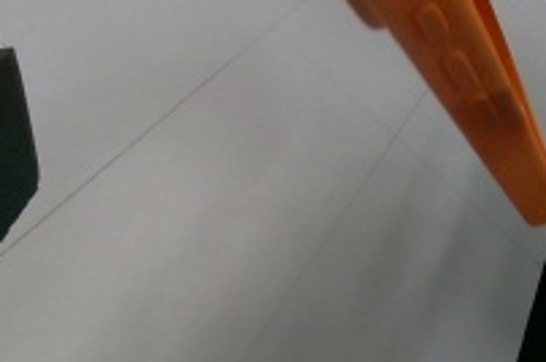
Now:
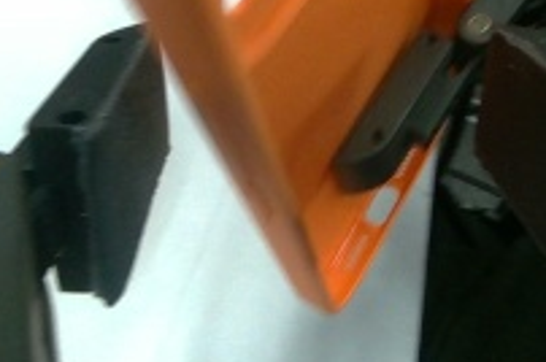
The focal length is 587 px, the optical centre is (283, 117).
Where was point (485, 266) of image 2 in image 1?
out of view
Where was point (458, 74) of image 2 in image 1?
moved
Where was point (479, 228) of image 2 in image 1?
out of view
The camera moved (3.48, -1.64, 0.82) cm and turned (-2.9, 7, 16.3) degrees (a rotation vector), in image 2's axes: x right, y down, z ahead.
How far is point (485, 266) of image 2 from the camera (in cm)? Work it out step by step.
In image 1: out of view, so can't triangulate
Depth: about 33.5 cm
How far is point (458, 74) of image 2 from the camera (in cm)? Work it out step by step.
In image 1: it moved, so can't triangulate
Depth: about 14.4 cm
